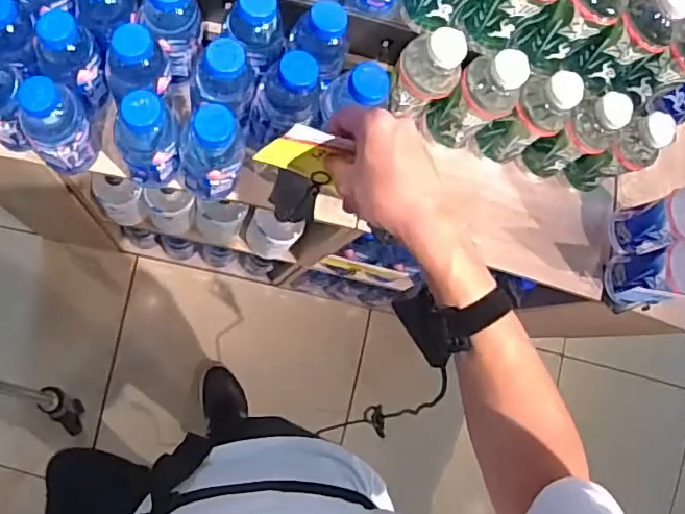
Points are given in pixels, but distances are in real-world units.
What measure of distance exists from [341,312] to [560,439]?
1.102m

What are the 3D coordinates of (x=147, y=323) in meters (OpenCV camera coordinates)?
(-0.449, 0.155, 1.427)

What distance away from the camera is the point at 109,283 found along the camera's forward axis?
56.44 inches

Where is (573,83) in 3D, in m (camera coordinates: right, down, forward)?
(0.268, -0.187, 0.663)

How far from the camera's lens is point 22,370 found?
1.358 metres

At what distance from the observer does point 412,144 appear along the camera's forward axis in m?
0.519

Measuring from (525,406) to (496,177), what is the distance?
468 mm

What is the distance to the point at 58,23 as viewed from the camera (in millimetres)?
569

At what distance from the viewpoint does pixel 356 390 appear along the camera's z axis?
150.9 centimetres

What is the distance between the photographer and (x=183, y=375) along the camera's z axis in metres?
1.445

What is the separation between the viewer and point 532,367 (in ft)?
1.551

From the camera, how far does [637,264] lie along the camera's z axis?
0.817 meters

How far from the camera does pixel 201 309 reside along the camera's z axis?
4.828 ft

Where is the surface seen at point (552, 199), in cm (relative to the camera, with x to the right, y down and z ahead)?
(30.6, -8.3, 88.1)
